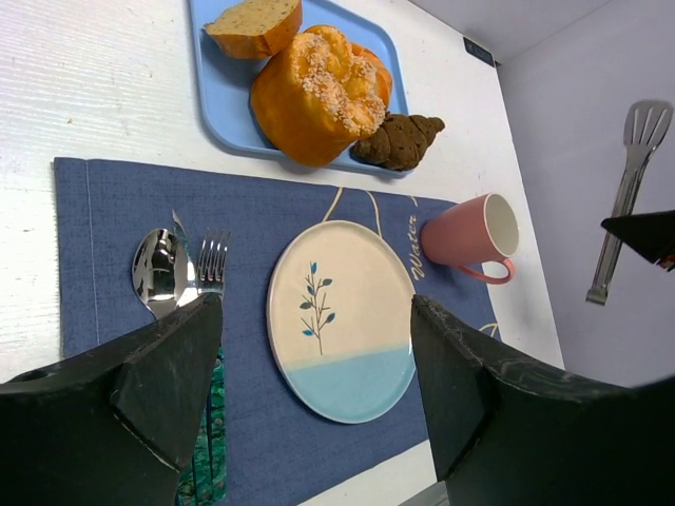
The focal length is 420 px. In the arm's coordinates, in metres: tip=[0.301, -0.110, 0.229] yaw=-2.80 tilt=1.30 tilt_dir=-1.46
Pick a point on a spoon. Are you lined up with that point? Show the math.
Spoon: pixel (160, 258)
Spot straight below the gripper: (137, 349)
Gap right in the picture ~ -0.001 m
Gap up in the picture ~ 0.064 m
Picture right, in the arm's axes = (cos(yaw), sin(yaw)) = (cos(-2.80), sin(-2.80)) = (-0.942, -0.335)
Picture up, in the arm's axes = (-sin(yaw), cos(yaw)) = (0.335, -0.942)
Move = gap right * picture right + gap up * picture up = -0.001 * (-0.942, -0.335) + 0.064 * (0.335, -0.942) = (0.022, -0.060) m
New position = tip + move = (0.301, -0.110) + (0.022, -0.060) = (0.323, -0.170) m
Distance to move = sqrt(0.022**2 + (-0.060)**2) = 0.064 m
Lined up (within 0.02 m)? 0.064 >= 0.02, so no
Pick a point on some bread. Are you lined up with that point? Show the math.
Bread: pixel (254, 28)
Spot straight below the gripper: (137, 349)
Gap right in the picture ~ 0.038 m
Gap up in the picture ~ 0.280 m
Picture right, in the arm's axes = (cos(yaw), sin(yaw)) = (cos(-2.80), sin(-2.80)) = (-0.942, -0.335)
Picture up, in the arm's axes = (-sin(yaw), cos(yaw)) = (0.335, -0.942)
Move = gap right * picture right + gap up * picture up = 0.038 * (-0.942, -0.335) + 0.280 * (0.335, -0.942) = (0.058, -0.276) m
New position = tip + move = (0.301, -0.110) + (0.058, -0.276) = (0.359, -0.386) m
Distance to move = sqrt(0.058**2 + (-0.276)**2) = 0.282 m
Lined up (within 0.02 m)? 0.282 >= 0.02, so no
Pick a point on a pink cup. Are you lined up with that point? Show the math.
Pink cup: pixel (477, 231)
Spot straight below the gripper: (137, 349)
Gap right in the picture ~ 0.325 m
Gap up in the picture ~ 0.152 m
Picture right, in the arm's axes = (cos(yaw), sin(yaw)) = (cos(-2.80), sin(-2.80)) = (-0.942, -0.335)
Picture up, in the arm's axes = (-sin(yaw), cos(yaw)) = (0.335, -0.942)
Move = gap right * picture right + gap up * picture up = 0.325 * (-0.942, -0.335) + 0.152 * (0.335, -0.942) = (-0.255, -0.252) m
New position = tip + move = (0.301, -0.110) + (-0.255, -0.252) = (0.046, -0.362) m
Distance to move = sqrt((-0.255)**2 + (-0.252)**2) = 0.359 m
Lined up (within 0.02 m)? 0.359 >= 0.02, so no
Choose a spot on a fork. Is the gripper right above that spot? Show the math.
Fork: pixel (214, 245)
Spot straight below the gripper: (137, 349)
Gap right in the picture ~ 0.049 m
Gap up in the picture ~ 0.093 m
Picture right, in the arm's axes = (cos(yaw), sin(yaw)) = (cos(-2.80), sin(-2.80)) = (-0.942, -0.335)
Picture up, in the arm's axes = (-sin(yaw), cos(yaw)) = (0.335, -0.942)
Move = gap right * picture right + gap up * picture up = 0.049 * (-0.942, -0.335) + 0.093 * (0.335, -0.942) = (-0.015, -0.104) m
New position = tip + move = (0.301, -0.110) + (-0.015, -0.104) = (0.286, -0.214) m
Distance to move = sqrt((-0.015)**2 + (-0.104)**2) = 0.105 m
Lined up (within 0.02 m)? 0.105 >= 0.02, so no
